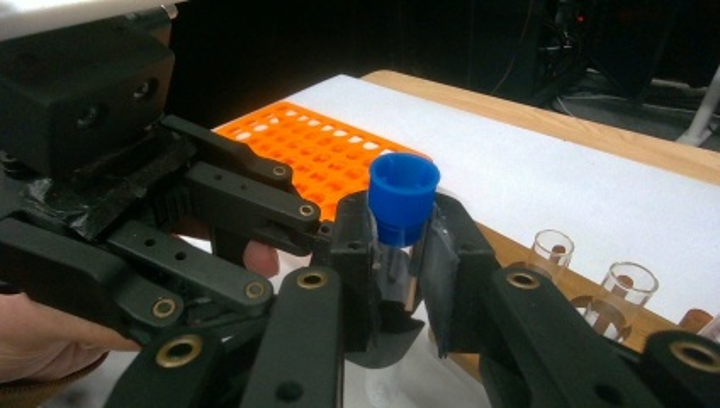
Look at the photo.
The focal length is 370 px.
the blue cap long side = 0.021 metres
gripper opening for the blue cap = 0.013 metres
